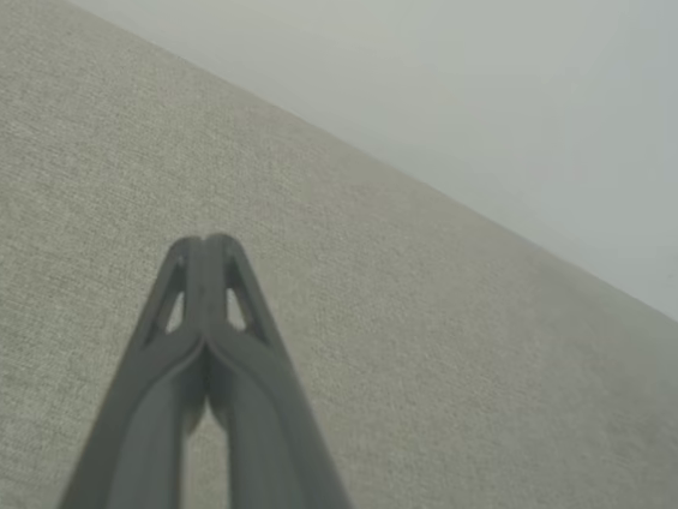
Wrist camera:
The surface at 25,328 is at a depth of 20.1cm.
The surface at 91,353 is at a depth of 21.2cm.
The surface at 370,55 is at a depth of 64.6cm.
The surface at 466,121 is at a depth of 71.4cm.
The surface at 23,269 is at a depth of 21.6cm.
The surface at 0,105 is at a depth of 26.6cm.
